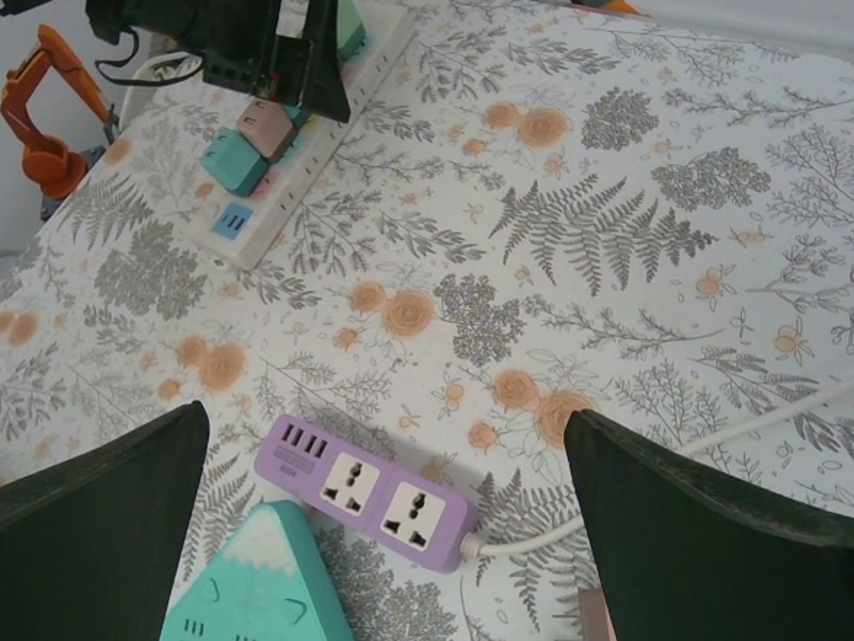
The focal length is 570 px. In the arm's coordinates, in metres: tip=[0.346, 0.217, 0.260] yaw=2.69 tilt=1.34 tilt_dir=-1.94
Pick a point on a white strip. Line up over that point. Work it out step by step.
White strip: at (288, 160)
Where the gripper would land: (524, 539)
Error right in the picture ~ -0.178 m
Error up in the picture ~ 0.339 m
Picture right, in the arm's axes = (cos(yaw), sin(yaw)) = (cos(2.69), sin(2.69)) = (-0.900, 0.436)
Picture up, in the arm's axes = (-sin(yaw), cos(yaw)) = (-0.436, -0.900)
Move = error right * picture right + error up * picture up = -0.178 * (-0.900, 0.436) + 0.339 * (-0.436, -0.900) = (0.012, -0.383) m
Target = tip + move = (0.346, 0.217) + (0.012, -0.383) = (0.358, -0.166) m
Distance to move = sqrt(0.012**2 + (-0.383)**2) = 0.383 m
Lined up to begin with (within 0.02 m)? 0.383 >= 0.02, so no
